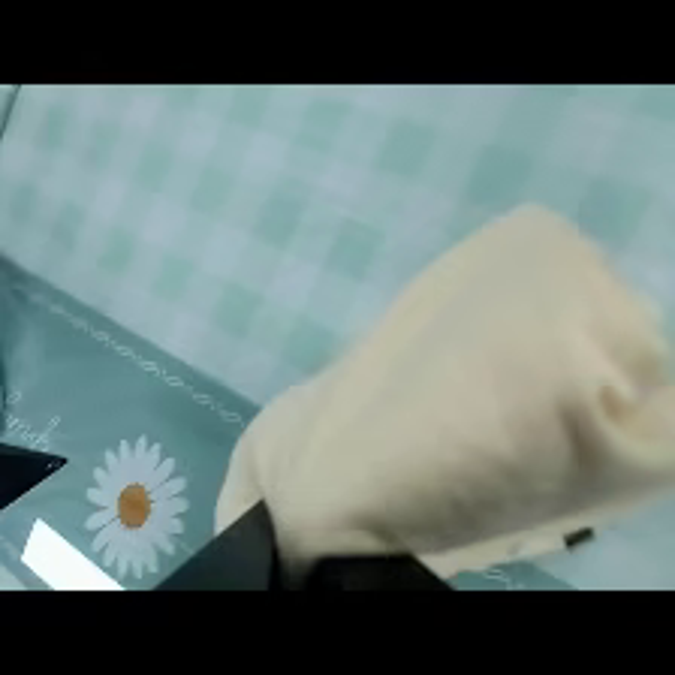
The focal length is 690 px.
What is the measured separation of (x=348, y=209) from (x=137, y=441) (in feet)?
0.831

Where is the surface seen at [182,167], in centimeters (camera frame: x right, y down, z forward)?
(-9.6, -18.0, 59.7)

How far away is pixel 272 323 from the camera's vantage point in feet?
1.768

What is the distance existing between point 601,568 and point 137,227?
0.454 meters

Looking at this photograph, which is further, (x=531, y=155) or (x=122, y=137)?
(x=122, y=137)

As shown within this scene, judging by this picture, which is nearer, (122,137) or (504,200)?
(504,200)

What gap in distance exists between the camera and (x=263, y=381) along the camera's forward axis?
537 mm

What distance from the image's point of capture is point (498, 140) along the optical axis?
46.7 centimetres

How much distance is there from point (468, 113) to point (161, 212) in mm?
270

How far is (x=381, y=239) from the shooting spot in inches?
19.77

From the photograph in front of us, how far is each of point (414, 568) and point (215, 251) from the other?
461 millimetres

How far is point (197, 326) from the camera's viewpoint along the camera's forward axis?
22.50 inches

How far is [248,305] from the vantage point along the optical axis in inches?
21.68

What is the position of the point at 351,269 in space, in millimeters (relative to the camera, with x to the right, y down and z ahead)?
(43, -78, 511)

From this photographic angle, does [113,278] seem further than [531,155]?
Yes

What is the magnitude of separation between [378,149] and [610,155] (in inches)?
6.35

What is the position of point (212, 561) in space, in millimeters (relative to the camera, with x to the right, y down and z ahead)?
(-17, 39, 144)

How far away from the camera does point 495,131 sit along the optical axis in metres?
0.468

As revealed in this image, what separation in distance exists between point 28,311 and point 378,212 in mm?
336

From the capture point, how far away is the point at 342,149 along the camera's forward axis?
1.738 feet

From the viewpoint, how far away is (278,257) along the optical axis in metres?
0.542
